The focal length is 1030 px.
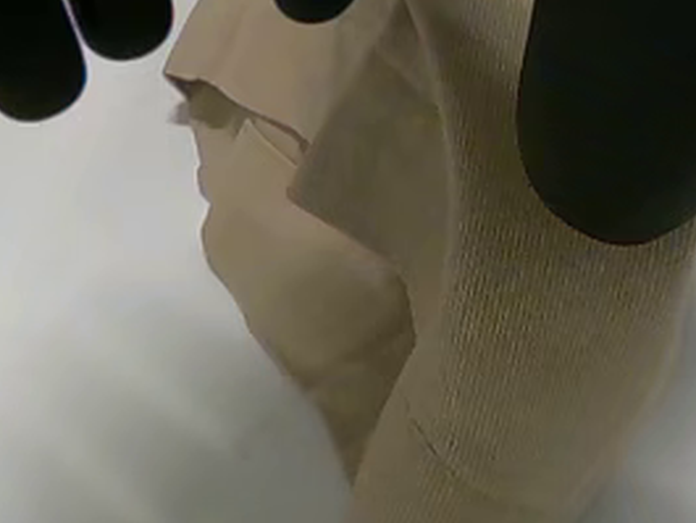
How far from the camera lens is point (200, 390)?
0.333 meters

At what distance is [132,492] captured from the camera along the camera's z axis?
12.24 inches

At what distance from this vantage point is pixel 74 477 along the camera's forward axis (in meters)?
0.322

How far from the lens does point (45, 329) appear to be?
1.236ft

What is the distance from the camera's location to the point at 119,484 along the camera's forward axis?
31.4cm

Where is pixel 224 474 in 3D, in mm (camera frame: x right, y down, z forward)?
(-37, 63, 308)

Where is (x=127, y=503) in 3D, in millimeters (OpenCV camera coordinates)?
(-66, 72, 309)

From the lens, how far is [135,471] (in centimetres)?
31.6

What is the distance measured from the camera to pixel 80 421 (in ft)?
1.109

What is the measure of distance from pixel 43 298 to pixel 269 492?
0.467ft

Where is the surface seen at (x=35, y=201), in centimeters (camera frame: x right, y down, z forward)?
(-13.8, -2.6, 44.4)

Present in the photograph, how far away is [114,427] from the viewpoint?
33.2 centimetres

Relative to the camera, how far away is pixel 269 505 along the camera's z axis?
29.6 cm
